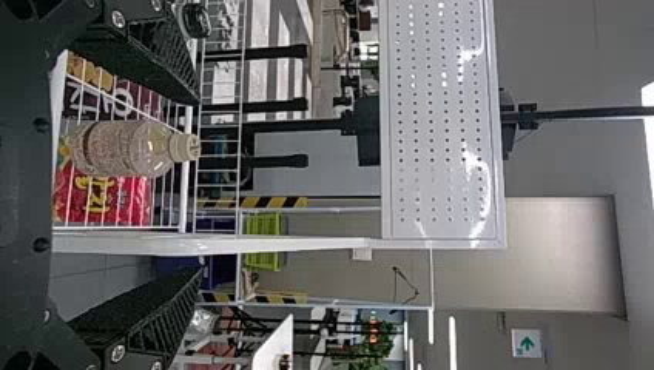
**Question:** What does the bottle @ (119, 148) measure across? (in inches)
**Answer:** ~2.3 in

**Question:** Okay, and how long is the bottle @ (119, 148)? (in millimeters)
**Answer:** ~135 mm

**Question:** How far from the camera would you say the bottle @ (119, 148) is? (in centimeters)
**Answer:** ~34.8 cm

